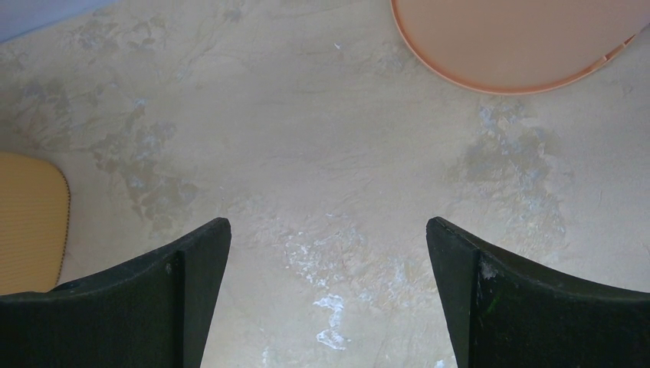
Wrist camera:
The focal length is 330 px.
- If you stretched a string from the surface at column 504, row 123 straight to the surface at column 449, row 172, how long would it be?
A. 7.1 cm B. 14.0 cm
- A. 7.1 cm
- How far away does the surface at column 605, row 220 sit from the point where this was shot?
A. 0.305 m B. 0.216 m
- A. 0.305 m
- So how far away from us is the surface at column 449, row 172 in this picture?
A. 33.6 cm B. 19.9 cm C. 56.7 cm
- A. 33.6 cm
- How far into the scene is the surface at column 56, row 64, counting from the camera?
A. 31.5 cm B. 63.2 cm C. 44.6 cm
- C. 44.6 cm
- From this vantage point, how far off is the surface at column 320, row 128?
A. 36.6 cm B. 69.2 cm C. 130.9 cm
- A. 36.6 cm
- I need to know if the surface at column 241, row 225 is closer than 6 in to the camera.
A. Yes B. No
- B. No
